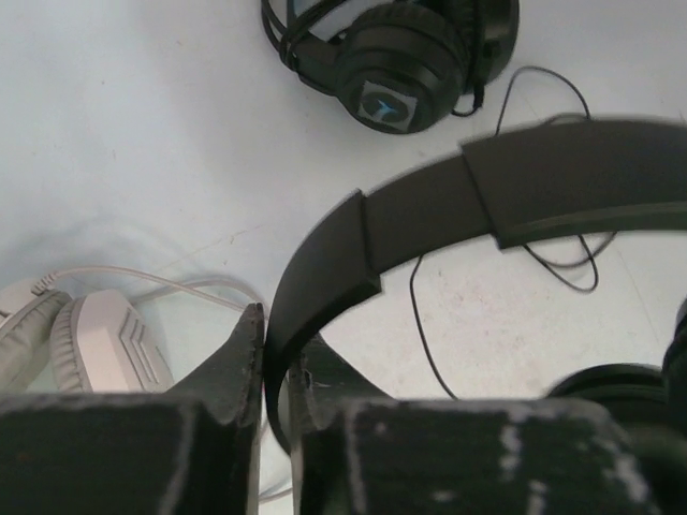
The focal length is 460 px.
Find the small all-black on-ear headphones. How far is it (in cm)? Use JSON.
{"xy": [420, 53], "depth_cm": 31.1}
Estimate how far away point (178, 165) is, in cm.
39.6
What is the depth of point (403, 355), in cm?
37.8
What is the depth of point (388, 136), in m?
0.403
